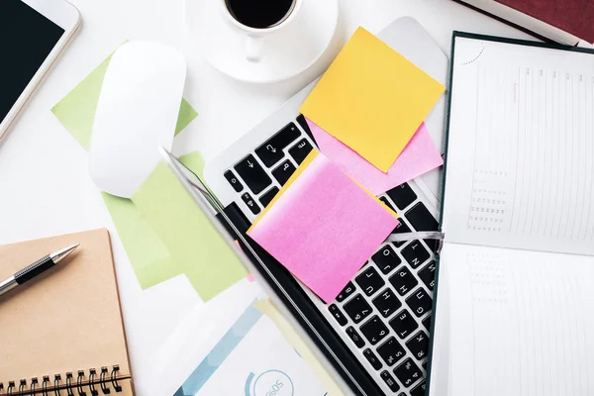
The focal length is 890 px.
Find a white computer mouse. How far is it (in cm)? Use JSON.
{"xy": [135, 115], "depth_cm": 61.6}
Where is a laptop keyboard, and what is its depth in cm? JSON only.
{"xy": [378, 282], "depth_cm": 61.1}
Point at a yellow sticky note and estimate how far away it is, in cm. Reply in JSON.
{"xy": [372, 99], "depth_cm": 61.5}
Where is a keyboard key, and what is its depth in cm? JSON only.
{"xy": [277, 145], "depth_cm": 61.7}
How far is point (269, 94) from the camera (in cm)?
63.1
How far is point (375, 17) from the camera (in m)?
0.627
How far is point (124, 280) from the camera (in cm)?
63.6
